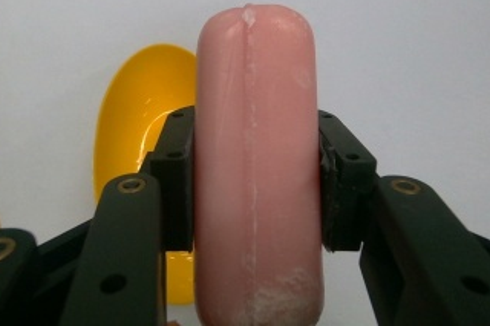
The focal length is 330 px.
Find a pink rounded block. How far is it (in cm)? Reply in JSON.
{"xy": [258, 286], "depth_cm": 7.3}
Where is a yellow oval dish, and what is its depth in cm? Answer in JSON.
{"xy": [150, 91], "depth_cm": 18.5}
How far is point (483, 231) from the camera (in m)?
0.204
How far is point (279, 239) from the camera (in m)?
0.075
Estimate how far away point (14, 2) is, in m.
0.250
